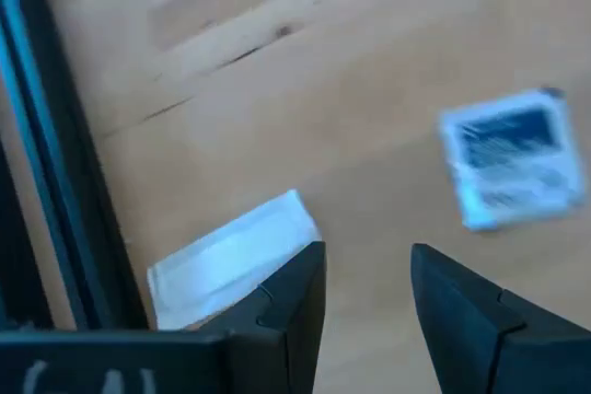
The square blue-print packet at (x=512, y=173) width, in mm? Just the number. 57
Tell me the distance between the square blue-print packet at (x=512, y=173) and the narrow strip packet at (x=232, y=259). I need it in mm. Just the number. 152
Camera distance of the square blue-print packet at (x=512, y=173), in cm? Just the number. 17.0
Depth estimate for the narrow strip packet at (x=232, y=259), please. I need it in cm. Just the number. 19.5
